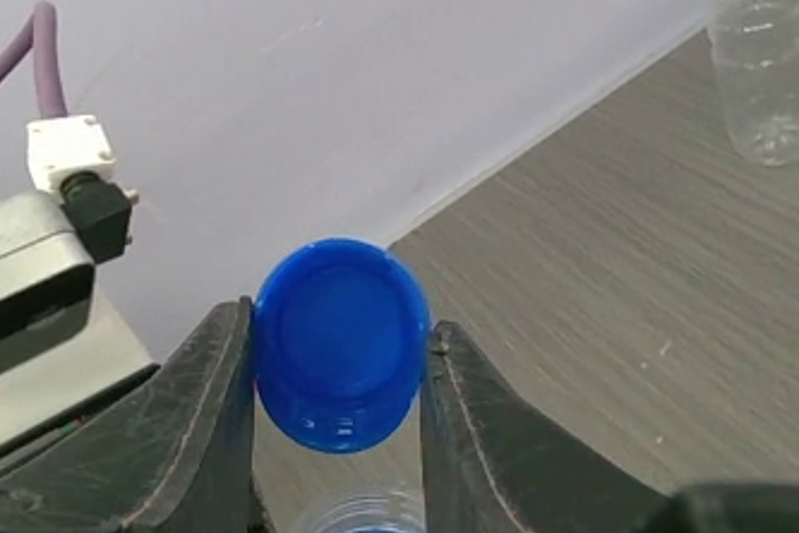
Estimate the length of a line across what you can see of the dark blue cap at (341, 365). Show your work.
Actual span ≈ 3.2 cm
Edge pixels: (341, 238), (341, 452)
Span in the image = 452 − 238 = 214 px
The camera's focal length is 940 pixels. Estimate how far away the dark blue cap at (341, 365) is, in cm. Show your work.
Depth = focal length × actual span / span in the image = 940 × 3.2 / 214 = 14.1 cm
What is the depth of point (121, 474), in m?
0.083
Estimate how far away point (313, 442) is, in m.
0.139
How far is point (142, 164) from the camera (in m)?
0.725
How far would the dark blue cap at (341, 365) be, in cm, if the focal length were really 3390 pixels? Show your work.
Depth = focal length × actual span / span in the image = 3390 × 3.2 / 214 = 50.7 cm
